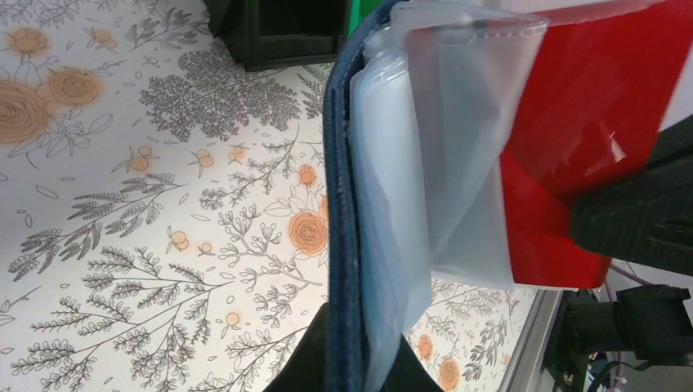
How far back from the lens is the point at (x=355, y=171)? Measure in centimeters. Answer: 7.7 centimeters
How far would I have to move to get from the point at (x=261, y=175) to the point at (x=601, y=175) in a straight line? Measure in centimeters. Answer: 26.0 centimeters
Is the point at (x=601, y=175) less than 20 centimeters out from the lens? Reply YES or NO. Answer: YES
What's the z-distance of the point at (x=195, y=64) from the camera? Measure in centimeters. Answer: 30.6 centimeters
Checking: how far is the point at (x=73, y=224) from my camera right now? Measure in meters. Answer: 0.217 meters
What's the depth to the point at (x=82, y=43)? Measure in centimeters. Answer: 25.8 centimeters
